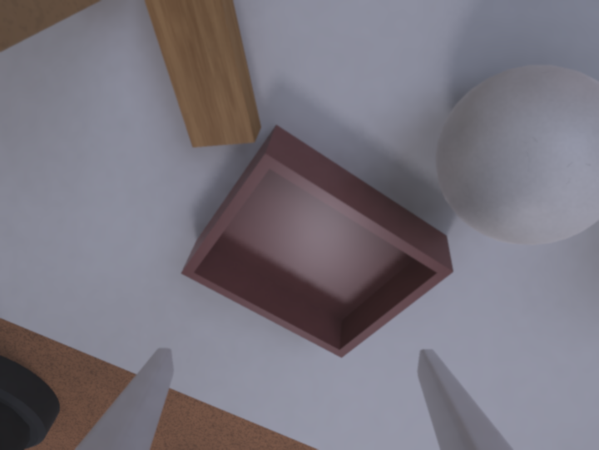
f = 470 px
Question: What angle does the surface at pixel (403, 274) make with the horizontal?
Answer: 89°

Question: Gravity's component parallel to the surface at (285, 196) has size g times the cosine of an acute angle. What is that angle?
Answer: 90°

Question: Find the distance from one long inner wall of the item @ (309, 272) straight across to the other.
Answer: 6.0 centimetres

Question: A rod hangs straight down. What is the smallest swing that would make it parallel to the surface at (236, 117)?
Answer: 90°

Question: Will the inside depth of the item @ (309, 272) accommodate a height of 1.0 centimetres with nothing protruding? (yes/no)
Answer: Yes

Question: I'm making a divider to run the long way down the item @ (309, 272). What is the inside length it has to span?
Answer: 7.2 centimetres

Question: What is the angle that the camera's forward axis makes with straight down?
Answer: 39°

